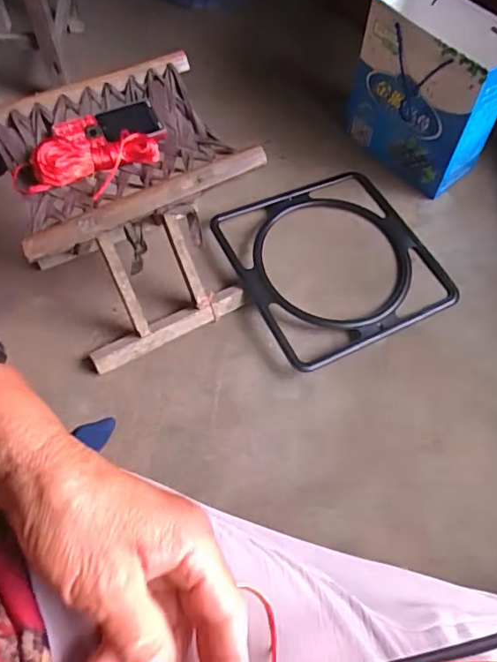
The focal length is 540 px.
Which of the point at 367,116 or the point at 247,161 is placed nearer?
the point at 247,161

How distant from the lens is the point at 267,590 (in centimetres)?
34.8

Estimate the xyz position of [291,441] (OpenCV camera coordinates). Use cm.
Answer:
(6.2, 15.4, 78.1)

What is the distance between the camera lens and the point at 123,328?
858 mm

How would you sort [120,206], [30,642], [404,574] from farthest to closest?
1. [120,206]
2. [404,574]
3. [30,642]

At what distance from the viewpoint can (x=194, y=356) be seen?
0.839 metres

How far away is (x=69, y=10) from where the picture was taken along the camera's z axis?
1.219 m

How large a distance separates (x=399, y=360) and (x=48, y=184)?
1.823 ft

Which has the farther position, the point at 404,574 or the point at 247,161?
the point at 247,161

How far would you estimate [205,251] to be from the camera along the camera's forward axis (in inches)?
36.90

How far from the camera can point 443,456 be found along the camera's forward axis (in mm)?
782

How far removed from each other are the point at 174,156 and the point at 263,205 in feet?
1.126

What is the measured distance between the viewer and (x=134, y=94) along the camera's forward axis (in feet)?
2.178

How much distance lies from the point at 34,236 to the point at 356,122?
28.58 inches

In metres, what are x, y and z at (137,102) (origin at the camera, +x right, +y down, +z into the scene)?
(-0.141, -0.290, 0.663)

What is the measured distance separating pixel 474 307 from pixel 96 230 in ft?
2.035

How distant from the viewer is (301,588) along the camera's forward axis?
365 millimetres

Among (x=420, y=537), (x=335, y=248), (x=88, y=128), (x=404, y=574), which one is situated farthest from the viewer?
(x=335, y=248)

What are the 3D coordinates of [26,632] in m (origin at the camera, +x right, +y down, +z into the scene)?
(-0.101, 0.137, 0.265)

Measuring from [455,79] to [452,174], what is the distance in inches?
8.51

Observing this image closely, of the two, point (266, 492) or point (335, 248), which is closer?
point (266, 492)

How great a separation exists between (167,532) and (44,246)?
37.2 centimetres

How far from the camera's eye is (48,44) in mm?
988
